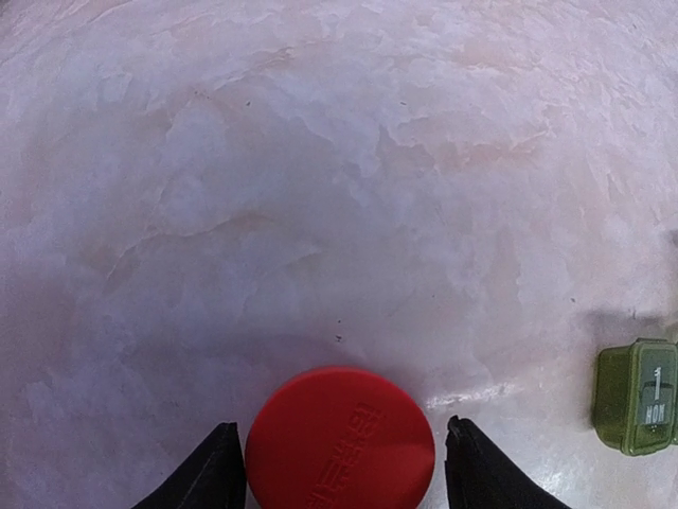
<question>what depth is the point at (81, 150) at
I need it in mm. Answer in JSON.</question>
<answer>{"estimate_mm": 123}</answer>
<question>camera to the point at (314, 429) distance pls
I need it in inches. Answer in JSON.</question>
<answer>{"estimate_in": 3.3}</answer>
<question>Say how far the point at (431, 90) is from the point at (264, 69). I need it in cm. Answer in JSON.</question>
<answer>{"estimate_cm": 6.9}</answer>
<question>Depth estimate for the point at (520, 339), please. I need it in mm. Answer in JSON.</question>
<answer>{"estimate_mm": 118}</answer>
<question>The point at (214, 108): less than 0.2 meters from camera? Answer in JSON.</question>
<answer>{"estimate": true}</answer>
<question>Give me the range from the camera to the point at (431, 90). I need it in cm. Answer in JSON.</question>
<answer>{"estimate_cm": 14.2}</answer>
